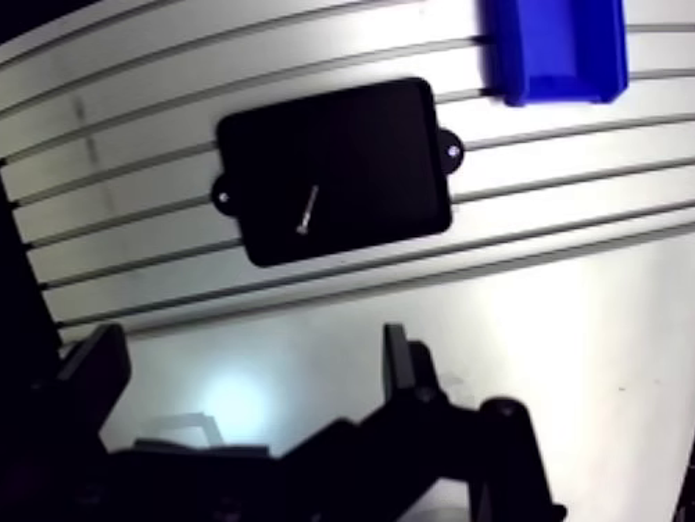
(1) What is the depth value of the spot at pixel <451, 190>? Answer in a sentence.
Solution: In camera coordinates, the spot at pixel <451, 190> has a depth of 51 cm.
(2) Give me the range from the camera to the spot at pixel <47, 282>. Answer in a sentence.
Solution: Judging by eye, the spot at pixel <47, 282> is 54 cm from the camera.
(3) If you measured straight from the spot at pixel <60, 303> to the spot at pixel <89, 214> with a ruler, what would you get? Answer in a sentence.
Solution: Measured in 3D, the distance from the spot at pixel <60, 303> to the spot at pixel <89, 214> is 12 cm.
(4) Depth estimate for the spot at pixel <60, 303>, please. Answer in a sentence.
Solution: Measured from the camera, the spot at pixel <60, 303> is 54 cm away.
(5) For this image, is the spot at pixel <89, 214> less than 100 cm away from the camera? (yes/no)
Solution: yes
(6) Does the spot at pixel <35, 199> lie beyond 34 cm of the camera? (yes/no)
Solution: yes
(7) how far away is the spot at pixel <225, 324> from the camera in this shot
Answer in a sentence.
Solution: The spot at pixel <225, 324> lies at roughly 54 cm from the camera.
